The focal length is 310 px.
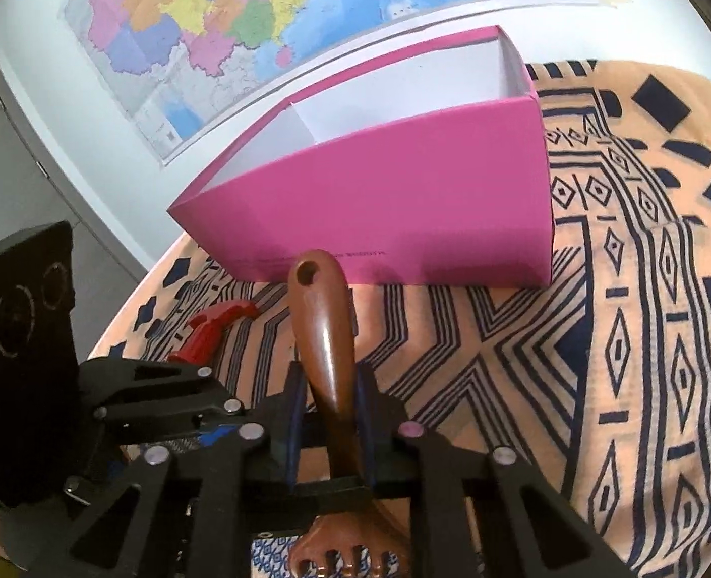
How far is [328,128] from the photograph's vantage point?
38.3 centimetres

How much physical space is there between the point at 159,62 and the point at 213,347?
22.93 inches

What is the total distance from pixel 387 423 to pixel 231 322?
0.700ft

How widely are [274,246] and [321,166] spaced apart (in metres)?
0.09

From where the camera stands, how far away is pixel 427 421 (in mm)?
134

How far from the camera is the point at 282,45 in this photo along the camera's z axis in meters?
0.33

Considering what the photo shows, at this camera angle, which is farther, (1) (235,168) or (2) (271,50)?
(2) (271,50)

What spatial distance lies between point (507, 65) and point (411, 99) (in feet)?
0.40

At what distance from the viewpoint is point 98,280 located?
3.442ft

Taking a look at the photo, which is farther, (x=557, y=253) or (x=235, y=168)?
(x=235, y=168)

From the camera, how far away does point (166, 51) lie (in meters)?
0.37

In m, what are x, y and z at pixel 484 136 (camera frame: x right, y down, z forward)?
(0.050, -0.058, 0.101)

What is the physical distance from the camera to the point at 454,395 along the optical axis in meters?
0.14

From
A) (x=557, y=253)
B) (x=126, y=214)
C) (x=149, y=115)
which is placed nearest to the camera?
(x=557, y=253)

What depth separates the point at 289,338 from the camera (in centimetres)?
21.4

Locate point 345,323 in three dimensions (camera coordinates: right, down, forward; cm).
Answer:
(-0.3, 1.2, 11.0)

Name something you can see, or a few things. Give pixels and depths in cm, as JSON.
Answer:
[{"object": "open pink box", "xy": [392, 204], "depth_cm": 14.9}, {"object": "holed handle", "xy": [323, 330], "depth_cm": 10.7}]

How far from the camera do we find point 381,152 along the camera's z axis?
12.5cm
